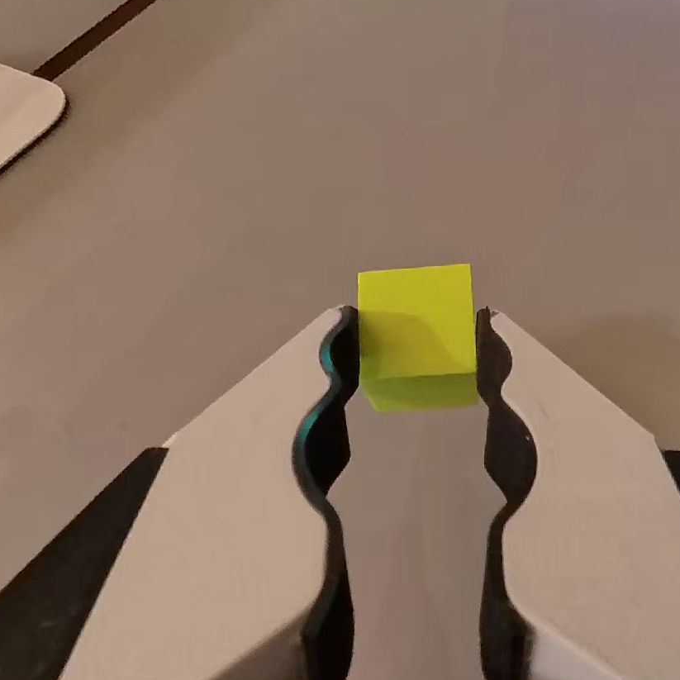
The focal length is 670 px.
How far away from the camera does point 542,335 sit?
23.9cm

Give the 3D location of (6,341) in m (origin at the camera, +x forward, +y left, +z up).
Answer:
(0.307, 0.139, -0.003)

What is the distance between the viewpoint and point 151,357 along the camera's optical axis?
281 mm

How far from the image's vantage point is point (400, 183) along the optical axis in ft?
0.999

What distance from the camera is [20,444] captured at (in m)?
0.272

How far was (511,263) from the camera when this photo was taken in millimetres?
262

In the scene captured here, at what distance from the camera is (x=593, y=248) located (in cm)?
25.6

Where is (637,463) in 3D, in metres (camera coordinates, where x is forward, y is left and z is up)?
(0.087, -0.042, -0.017)

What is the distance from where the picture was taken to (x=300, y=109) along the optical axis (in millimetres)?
354

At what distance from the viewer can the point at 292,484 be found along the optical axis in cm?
8.9

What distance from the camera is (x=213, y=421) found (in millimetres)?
103
